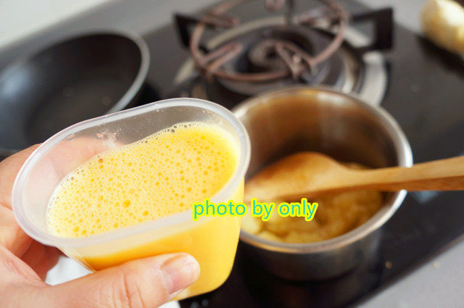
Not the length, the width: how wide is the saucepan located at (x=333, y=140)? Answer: 6.0 inches
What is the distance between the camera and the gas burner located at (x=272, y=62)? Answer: 21.5 inches
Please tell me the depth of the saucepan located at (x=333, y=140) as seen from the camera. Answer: 20.4 inches
